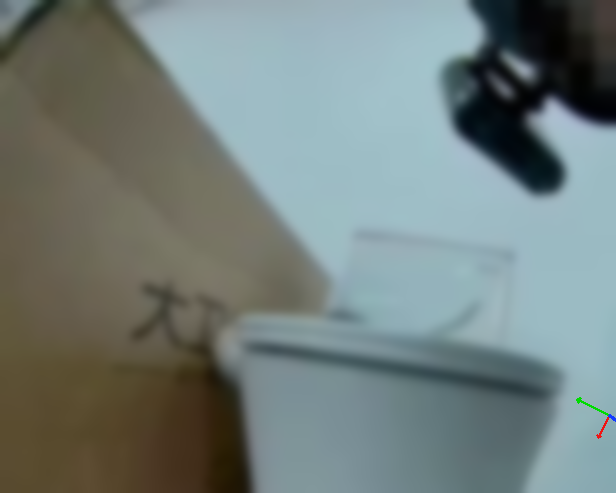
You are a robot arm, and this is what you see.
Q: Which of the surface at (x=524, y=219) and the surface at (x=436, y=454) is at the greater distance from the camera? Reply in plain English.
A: For the surface at (x=524, y=219) versus the surface at (x=436, y=454), the deeper object is the surface at (x=524, y=219).
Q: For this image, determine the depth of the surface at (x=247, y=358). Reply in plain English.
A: The distance from the camera to the surface at (x=247, y=358) comes out to 26.9 cm.
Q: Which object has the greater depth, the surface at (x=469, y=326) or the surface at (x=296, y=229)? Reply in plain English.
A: For the surface at (x=469, y=326) versus the surface at (x=296, y=229), the deeper object is the surface at (x=296, y=229).
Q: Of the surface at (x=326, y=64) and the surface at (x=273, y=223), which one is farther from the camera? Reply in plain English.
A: Between the surface at (x=273, y=223) and the surface at (x=326, y=64), the greater distance from the camera belongs to the surface at (x=326, y=64).
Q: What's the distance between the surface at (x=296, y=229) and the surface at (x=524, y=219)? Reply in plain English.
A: The actual distance between the surface at (x=296, y=229) and the surface at (x=524, y=219) is close to 67.7 cm.
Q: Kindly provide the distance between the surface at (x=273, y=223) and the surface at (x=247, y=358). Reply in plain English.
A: The real-world distance between the surface at (x=273, y=223) and the surface at (x=247, y=358) is approximately 37.2 cm.
